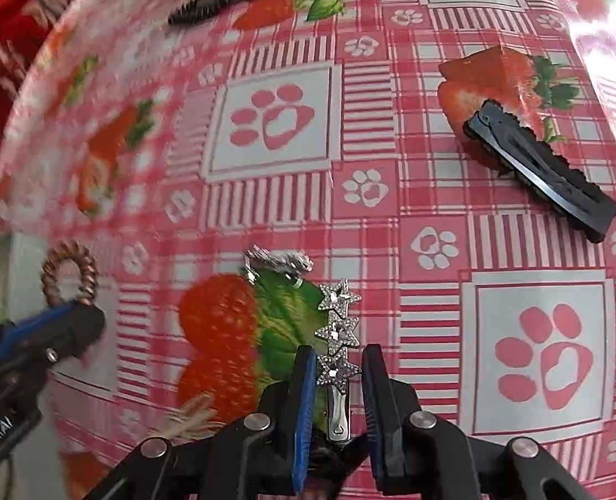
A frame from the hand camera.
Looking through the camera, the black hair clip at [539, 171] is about one hundred twenty millimetres away.
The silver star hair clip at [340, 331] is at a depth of one hundred thirty-five millimetres.
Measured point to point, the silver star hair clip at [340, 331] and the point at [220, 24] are two hundred thirty-five millimetres apart.
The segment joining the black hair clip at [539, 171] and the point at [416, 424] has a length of one hundred nineteen millimetres.
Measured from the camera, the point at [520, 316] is one hundred sixteen millimetres away.
